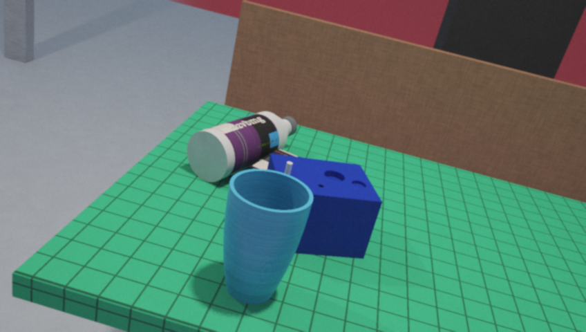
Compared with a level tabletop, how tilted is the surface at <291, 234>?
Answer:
87 deg
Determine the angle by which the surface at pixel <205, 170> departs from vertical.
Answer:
0 deg
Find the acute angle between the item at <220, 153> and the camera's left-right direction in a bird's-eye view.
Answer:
57 deg
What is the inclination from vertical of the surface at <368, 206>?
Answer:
0 deg
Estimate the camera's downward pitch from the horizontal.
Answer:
25 deg
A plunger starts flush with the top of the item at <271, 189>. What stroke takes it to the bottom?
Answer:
0.11m
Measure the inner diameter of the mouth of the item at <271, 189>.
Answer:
0.07m
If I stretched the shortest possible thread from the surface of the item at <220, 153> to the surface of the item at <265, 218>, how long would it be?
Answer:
0.15m
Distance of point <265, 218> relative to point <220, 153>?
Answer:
0.24m
